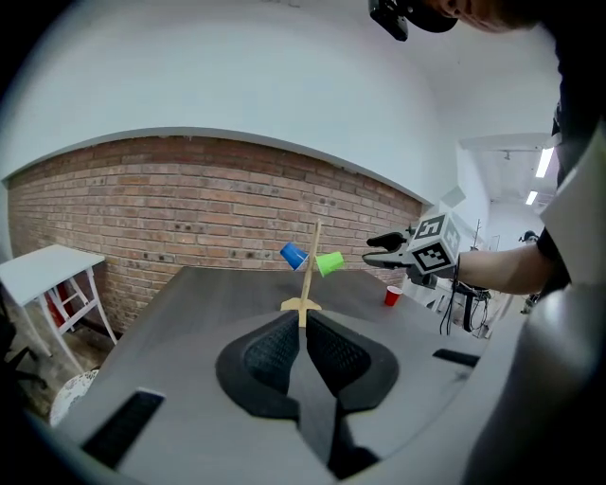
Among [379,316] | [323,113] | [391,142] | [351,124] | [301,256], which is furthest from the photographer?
[391,142]

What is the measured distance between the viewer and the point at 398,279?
4.392ft

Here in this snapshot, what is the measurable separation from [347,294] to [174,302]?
0.756 metres

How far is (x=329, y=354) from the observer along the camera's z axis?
0.244ft

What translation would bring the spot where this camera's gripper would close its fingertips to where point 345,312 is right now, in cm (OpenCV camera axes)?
(17.0, 24.3, 43.6)

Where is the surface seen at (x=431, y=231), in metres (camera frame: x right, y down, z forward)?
(0.217, -0.015, 0.194)

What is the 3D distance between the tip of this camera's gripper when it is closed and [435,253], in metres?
0.225

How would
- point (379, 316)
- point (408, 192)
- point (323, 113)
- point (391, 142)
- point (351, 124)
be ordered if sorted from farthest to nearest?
point (408, 192), point (391, 142), point (351, 124), point (323, 113), point (379, 316)

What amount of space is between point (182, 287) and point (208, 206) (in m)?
0.414

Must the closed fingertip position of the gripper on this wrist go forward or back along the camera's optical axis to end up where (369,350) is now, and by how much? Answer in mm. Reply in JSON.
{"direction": "back", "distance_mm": 55}

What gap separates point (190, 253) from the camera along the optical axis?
675 millimetres

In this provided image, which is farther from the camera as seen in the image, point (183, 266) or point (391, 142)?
point (391, 142)

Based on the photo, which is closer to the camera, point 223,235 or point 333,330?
point 333,330

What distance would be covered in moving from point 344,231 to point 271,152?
26.65 inches

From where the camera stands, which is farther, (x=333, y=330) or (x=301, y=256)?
(x=301, y=256)

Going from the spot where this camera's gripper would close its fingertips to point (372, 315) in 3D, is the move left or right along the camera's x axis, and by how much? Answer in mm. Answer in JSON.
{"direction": "right", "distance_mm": 290}

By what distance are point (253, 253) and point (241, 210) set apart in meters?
0.247

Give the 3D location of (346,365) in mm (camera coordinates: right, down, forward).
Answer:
(24, 69, 63)

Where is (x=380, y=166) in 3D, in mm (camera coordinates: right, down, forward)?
(495, -474, 789)

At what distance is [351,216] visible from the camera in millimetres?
963

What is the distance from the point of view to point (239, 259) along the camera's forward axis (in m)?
0.774

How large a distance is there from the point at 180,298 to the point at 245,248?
0.415 m

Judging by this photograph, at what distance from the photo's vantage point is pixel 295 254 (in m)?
0.455

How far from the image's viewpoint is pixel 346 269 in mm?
1046

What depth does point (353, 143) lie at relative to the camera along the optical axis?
2.287ft

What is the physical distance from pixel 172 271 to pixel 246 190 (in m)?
0.633

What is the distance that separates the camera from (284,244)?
845 mm
